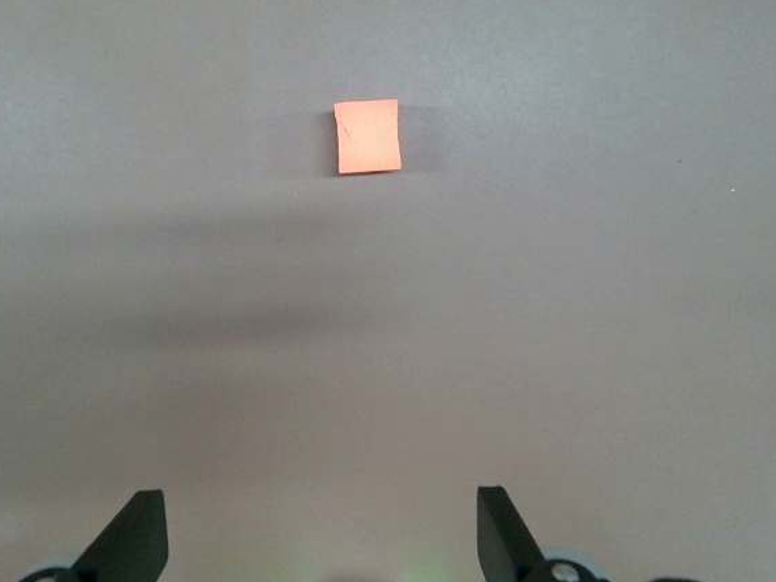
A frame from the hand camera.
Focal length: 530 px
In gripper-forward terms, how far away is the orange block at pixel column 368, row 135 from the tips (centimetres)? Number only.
36
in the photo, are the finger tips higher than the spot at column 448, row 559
Yes
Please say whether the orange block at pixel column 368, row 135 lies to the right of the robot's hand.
Yes
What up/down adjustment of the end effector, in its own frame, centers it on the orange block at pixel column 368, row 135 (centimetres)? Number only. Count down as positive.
-18
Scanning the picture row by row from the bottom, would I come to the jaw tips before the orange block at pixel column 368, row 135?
Yes
